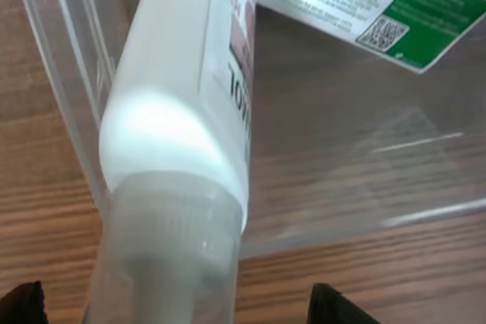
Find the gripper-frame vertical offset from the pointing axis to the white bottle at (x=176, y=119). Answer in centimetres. up 4.1 cm
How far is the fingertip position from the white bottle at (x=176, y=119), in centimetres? 4.1 cm
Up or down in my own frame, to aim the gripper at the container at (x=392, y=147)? down
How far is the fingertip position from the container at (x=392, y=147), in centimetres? 18.8 cm
